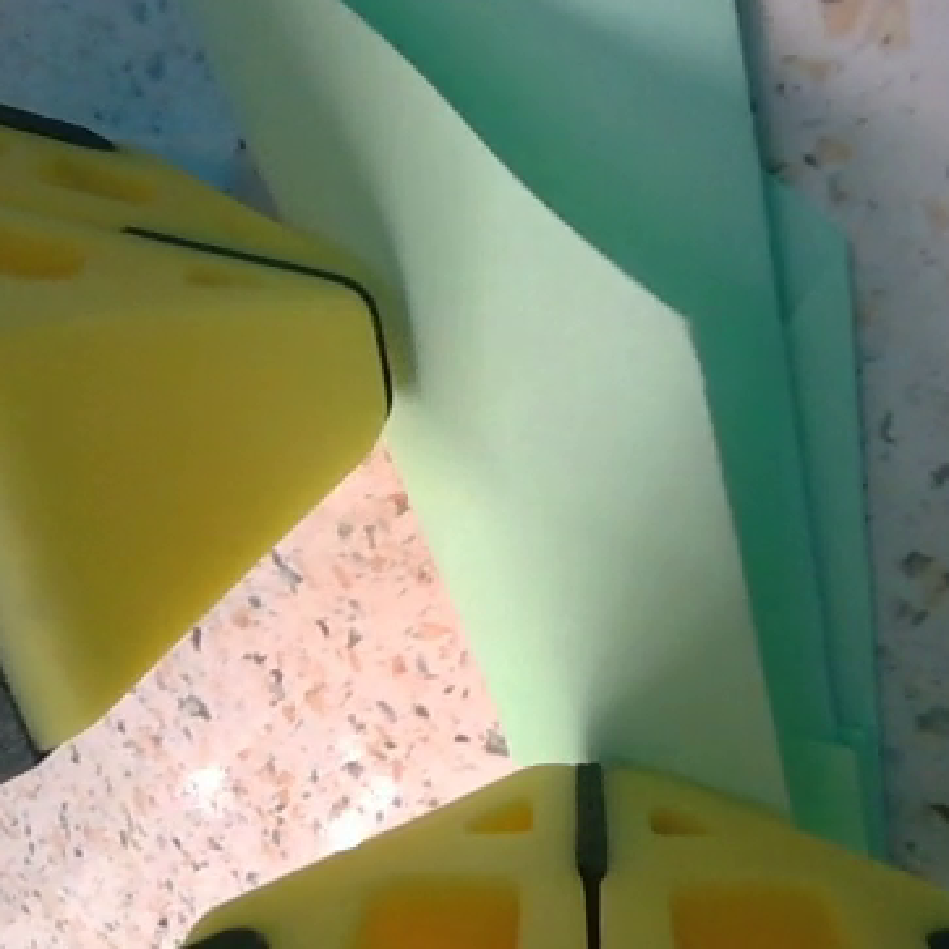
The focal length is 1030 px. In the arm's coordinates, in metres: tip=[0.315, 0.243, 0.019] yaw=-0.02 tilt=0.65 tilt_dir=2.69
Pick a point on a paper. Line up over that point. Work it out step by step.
Paper: at (576, 484)
Where the gripper would land: (658, 769)
Gap right in the picture ≈ -0.002 m
Gap up in the picture ≈ 0.031 m
Picture right, in the arm's axes = (cos(yaw), sin(yaw)) = (cos(-0.02), sin(-0.02)) = (1.000, -0.020)
Picture up, in the arm's axes = (-sin(yaw), cos(yaw)) = (0.020, 1.000)
Move = gap right * picture right + gap up * picture up = -0.002 * (1.000, -0.020) + 0.031 * (0.020, 1.000) = (-0.001, 0.031) m
Goal = tip + move = (0.315, 0.243) + (-0.001, 0.031) = (0.314, 0.274) m
Length of the move = sqrt((-0.001)^2 + 0.031^2) = 0.031 m
Lined up before the move (within 0.02 m)? 0.031 >= 0.02, so no
